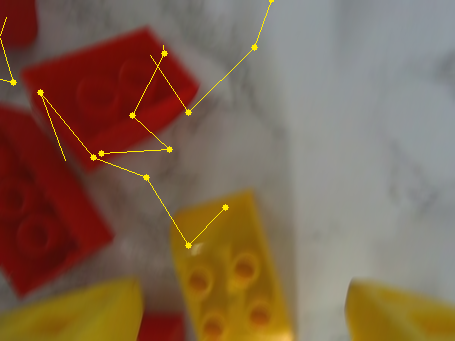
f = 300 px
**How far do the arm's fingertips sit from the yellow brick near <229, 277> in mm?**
8 millimetres

